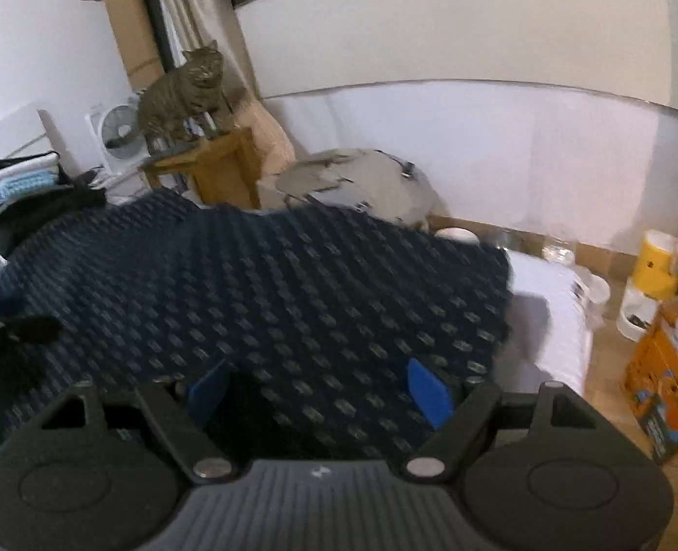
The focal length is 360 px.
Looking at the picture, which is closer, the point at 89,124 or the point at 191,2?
the point at 191,2

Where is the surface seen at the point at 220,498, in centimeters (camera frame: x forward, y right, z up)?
(4.7, -1.8, -3.5)

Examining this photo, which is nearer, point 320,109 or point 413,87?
point 413,87

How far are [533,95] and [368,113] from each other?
535mm

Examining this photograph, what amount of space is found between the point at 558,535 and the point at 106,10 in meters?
2.192

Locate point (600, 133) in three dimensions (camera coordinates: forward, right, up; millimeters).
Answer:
(726, 696, 372)

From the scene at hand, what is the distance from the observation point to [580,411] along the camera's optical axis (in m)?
0.071

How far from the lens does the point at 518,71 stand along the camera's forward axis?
76.5 cm

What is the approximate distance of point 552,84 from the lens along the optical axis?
2.395 feet

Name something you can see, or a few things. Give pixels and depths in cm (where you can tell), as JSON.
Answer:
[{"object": "tabby cat", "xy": [187, 94], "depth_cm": 100.7}, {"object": "white fan", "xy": [116, 131], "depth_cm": 133.3}, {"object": "orange box", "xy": [669, 387]}, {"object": "wooden side table", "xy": [211, 163], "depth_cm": 110.3}, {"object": "yellow feeder", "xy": [655, 265]}]

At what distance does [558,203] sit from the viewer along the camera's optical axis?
3.007ft

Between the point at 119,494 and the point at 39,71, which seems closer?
the point at 119,494

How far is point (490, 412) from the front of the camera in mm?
76

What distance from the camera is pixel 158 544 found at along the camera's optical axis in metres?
0.035

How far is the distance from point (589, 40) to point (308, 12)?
85.4cm

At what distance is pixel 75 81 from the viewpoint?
1.263 m

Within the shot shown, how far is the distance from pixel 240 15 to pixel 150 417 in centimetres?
146.9

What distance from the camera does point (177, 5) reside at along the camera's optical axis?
1.016 m
